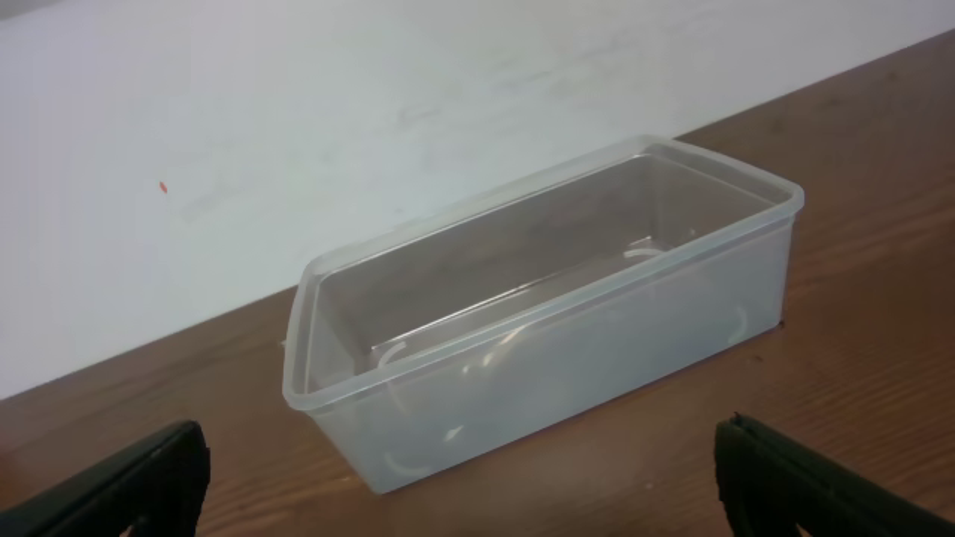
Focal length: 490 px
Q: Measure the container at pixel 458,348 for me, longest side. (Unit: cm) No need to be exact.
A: It measures roughly 31 centimeters.
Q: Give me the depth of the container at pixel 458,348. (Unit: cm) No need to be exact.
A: 26 centimeters.
